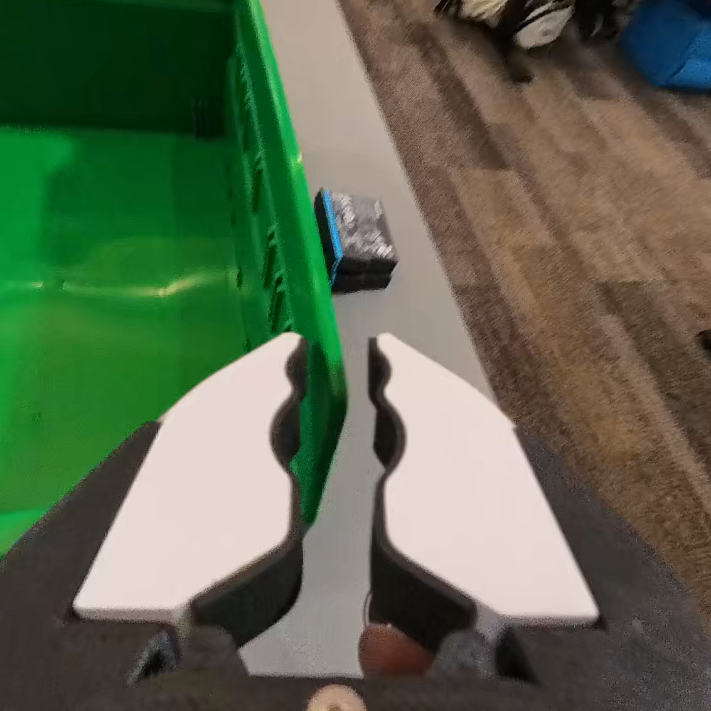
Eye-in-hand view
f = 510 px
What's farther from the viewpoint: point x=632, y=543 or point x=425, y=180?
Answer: Of the pair point x=632, y=543 and point x=425, y=180, the one farther out is point x=425, y=180.
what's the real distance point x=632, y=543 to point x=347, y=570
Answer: The actual distance between point x=632, y=543 and point x=347, y=570 is close to 0.15 m.
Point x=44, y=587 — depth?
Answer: The distance between the camera and point x=44, y=587 comes out to 0.06 m.
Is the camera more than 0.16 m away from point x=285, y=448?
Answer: no
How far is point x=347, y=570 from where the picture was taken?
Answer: The distance between the lens and point x=347, y=570 is 0.20 m.
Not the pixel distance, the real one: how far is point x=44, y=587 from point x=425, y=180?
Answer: The actual distance between point x=44, y=587 and point x=425, y=180 is close to 1.65 m.
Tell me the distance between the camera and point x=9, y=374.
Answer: The photo places point x=9, y=374 at a depth of 0.22 m.
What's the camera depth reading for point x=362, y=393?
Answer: Point x=362, y=393 is at a depth of 0.25 m.
